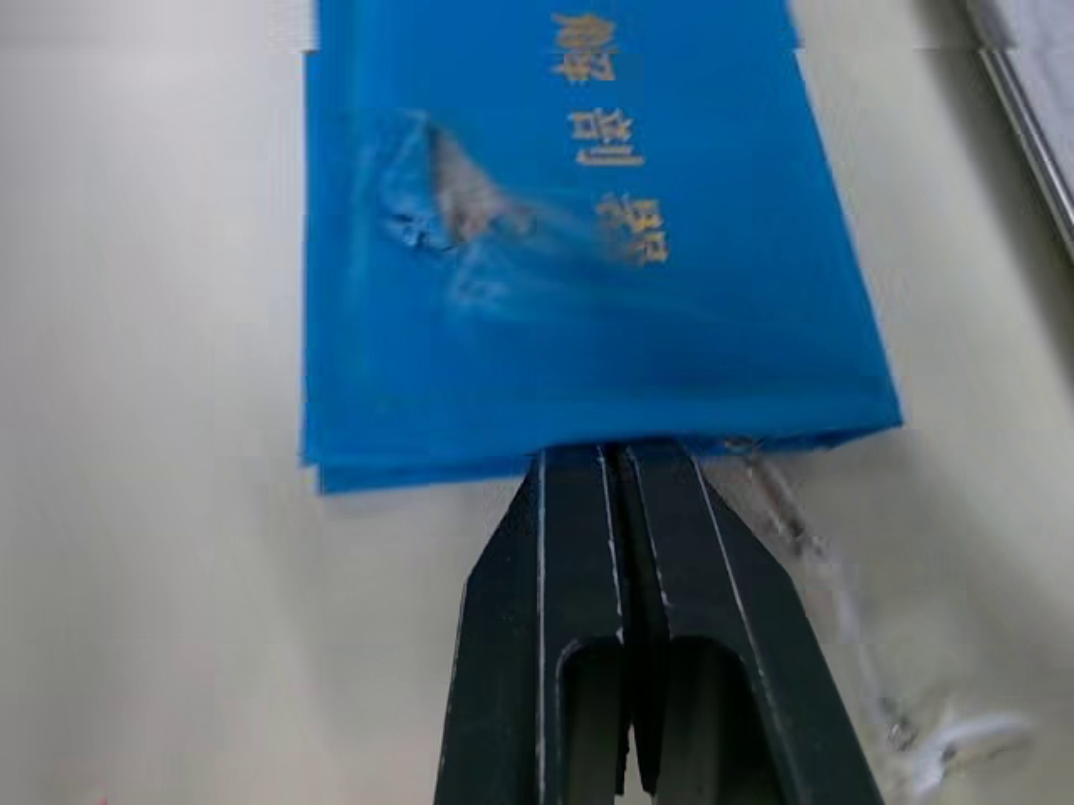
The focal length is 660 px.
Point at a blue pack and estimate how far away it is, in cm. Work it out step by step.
Pixel: (576, 230)
Endpoints: (307, 245), (849, 245)
Apparent size = 849 − 307 = 542 px
True size ≈ 8.5 cm
Distance from the camera = focal length × true size / apparent size = 660 × 8.5 / 542 = 10.4 cm
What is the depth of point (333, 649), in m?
0.095
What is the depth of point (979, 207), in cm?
13.4
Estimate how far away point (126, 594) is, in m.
0.093
